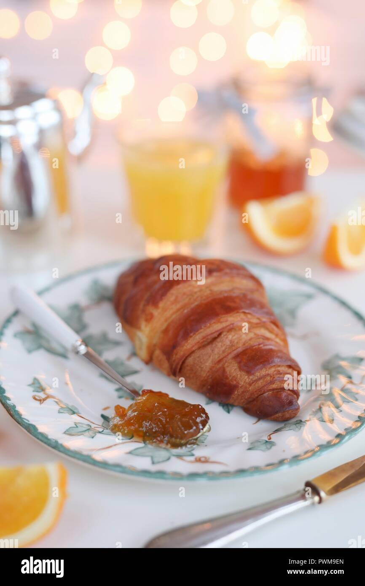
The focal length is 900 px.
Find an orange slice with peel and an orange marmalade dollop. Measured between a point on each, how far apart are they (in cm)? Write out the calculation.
Orange slice with peel: at (283, 221), depth ≈ 67.1 cm
Orange marmalade dollop: at (160, 419), depth ≈ 47.0 cm
Difference across the image ≈ 14.7 cm
Depth difference = 67.1 - 47.0 = 20.1 cm
Total distance = sqrt(difference across the image^2 + depth difference^2) = sqrt(14.7^2 + 20.1^2) = 24.9 cm
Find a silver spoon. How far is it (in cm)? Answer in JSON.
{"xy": [71, 339], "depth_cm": 52.8}
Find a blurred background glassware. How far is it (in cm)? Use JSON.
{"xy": [277, 130], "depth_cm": 69.2}
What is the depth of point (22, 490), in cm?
43.6
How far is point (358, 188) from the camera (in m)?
0.784
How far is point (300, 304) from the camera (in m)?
0.572
